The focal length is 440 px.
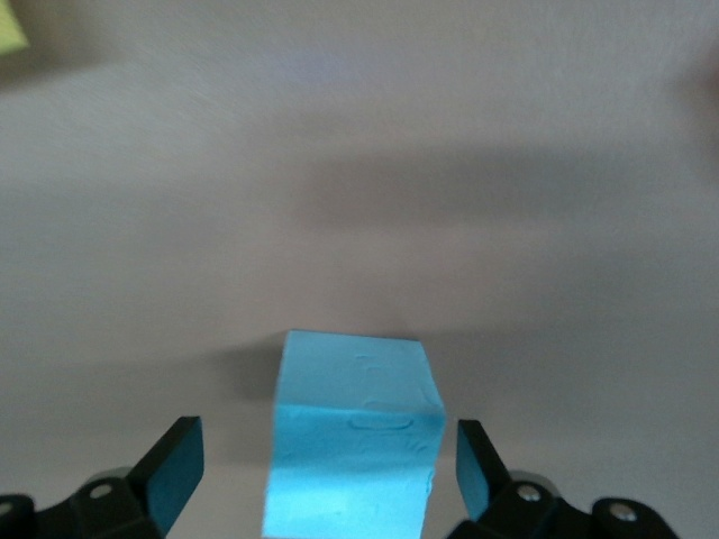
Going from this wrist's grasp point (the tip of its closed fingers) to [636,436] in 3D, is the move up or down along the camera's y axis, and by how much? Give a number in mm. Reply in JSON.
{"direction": "down", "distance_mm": 26}

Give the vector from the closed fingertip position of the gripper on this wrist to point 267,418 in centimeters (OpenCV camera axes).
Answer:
(-3.6, 1.3, 5.0)

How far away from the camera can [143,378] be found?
0.673ft

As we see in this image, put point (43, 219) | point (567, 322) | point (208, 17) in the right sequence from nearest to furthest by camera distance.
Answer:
point (208, 17) → point (43, 219) → point (567, 322)

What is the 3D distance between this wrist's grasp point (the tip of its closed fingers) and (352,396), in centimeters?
1.8

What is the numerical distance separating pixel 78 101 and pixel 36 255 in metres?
0.069

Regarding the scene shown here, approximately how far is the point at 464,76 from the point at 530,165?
0.046 meters

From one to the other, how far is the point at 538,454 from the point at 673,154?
157 millimetres

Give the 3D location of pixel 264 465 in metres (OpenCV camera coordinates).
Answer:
(-0.050, 0.100, 0.222)

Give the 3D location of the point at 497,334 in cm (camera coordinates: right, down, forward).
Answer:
(6.3, 3.0, 20.5)

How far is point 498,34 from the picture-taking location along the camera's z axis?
6.53 inches

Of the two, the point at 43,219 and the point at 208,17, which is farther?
the point at 43,219

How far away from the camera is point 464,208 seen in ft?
0.610

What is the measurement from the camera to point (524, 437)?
0.223m

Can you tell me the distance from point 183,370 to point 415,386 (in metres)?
0.111

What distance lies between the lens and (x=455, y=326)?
0.203 meters

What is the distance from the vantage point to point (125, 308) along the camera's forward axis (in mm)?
194

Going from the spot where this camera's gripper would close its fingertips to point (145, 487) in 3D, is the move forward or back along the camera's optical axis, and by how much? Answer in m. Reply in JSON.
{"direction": "back", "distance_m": 0.051}

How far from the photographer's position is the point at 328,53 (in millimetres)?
166

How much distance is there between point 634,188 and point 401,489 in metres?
0.156

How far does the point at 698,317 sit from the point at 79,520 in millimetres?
251

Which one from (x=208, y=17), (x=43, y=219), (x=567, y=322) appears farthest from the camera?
(x=567, y=322)

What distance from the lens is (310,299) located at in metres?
0.196

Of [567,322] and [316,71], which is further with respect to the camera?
[567,322]

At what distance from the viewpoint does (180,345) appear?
0.200 m

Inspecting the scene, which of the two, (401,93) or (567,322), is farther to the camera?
(567,322)

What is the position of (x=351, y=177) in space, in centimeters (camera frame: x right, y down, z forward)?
(-0.5, -3.9, 18.0)
